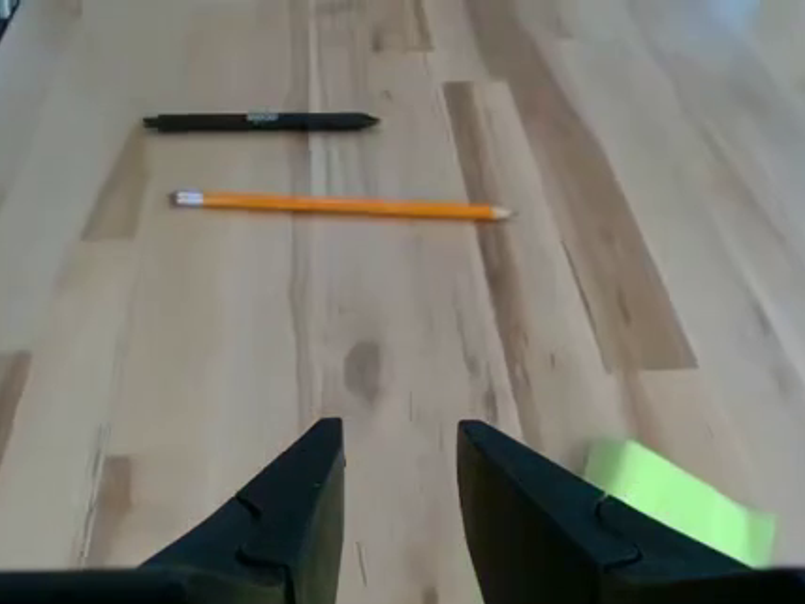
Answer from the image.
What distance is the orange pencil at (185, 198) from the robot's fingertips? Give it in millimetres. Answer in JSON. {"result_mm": 274}
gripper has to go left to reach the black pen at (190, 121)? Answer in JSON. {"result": true}
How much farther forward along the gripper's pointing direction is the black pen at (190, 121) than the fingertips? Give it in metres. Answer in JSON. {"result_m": 0.304}
